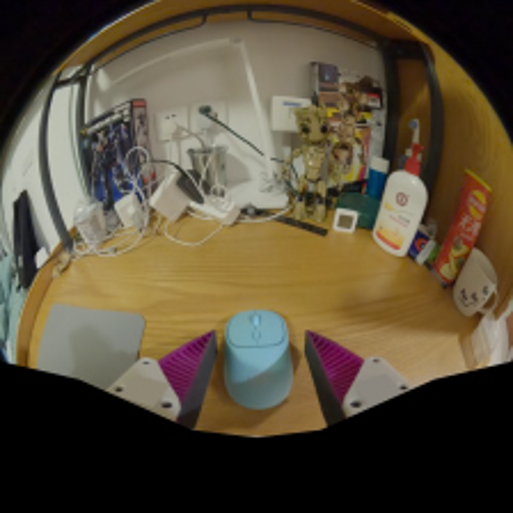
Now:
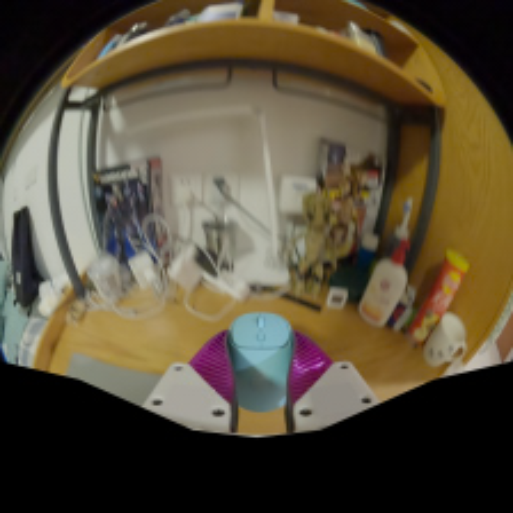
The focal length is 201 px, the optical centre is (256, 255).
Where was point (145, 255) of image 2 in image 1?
[131, 194]
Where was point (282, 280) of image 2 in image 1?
[280, 203]
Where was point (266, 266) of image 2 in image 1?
[261, 189]
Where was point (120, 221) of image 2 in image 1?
[105, 164]
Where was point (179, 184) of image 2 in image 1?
[164, 119]
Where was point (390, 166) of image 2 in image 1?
[391, 96]
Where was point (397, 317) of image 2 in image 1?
[419, 247]
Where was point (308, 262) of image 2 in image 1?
[307, 180]
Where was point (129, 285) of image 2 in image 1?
[114, 227]
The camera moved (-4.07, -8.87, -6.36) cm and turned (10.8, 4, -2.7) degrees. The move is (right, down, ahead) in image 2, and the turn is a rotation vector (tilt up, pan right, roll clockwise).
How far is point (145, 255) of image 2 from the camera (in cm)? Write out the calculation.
Same point in image 1: (131, 194)
Lens distortion: too large to triangulate
Depth by eye ≈ 46.8 cm
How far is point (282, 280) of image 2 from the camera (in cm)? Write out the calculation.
Same point in image 1: (280, 203)
Lens distortion: small
Without the rotation = (280, 203) rotated by (-10.8, -4, 2.7) degrees = (267, 243)
Shift in y = 243 - 280 = -37 px
Pixels from centre = 243 - 255 = -12 px
Depth = (focal length * move down - pixels from centre * move ahead) / shift = (201 * (-8.87) - (-12) * (-6.36)) / (-37) = (-1782.87 - 76.32) / (-37) = -1859.19 / (-37) = 50.2 cm
